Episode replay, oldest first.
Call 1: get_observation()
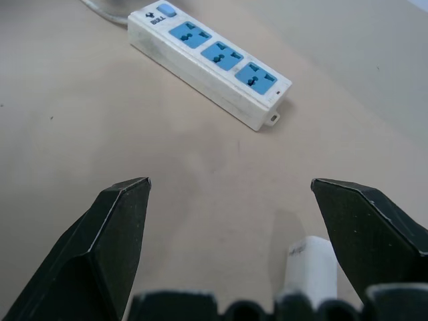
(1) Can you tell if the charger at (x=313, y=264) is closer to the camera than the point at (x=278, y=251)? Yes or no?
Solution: Yes.
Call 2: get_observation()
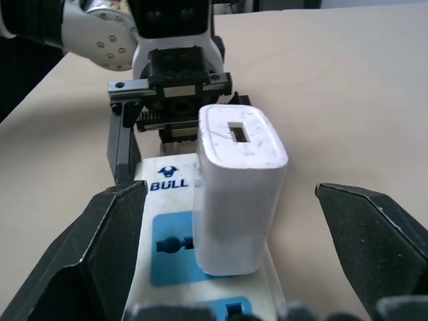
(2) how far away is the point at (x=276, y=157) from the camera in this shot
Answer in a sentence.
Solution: I'd say 80 mm.
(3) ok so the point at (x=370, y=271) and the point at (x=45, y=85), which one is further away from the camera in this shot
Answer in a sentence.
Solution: The point at (x=45, y=85) is further.
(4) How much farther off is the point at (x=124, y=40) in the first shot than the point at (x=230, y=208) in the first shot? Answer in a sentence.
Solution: I'd say 74 mm.
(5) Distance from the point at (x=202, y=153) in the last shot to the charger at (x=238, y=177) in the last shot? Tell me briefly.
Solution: Roughly 16 mm in a straight line.
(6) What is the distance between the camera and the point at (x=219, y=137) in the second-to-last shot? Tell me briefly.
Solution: Roughly 250 mm from the viewpoint.
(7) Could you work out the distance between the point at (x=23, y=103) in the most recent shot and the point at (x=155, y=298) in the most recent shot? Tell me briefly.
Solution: Best guess: 310 mm.
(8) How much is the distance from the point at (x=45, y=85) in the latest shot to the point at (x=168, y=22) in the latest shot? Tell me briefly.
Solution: Just about 257 mm.
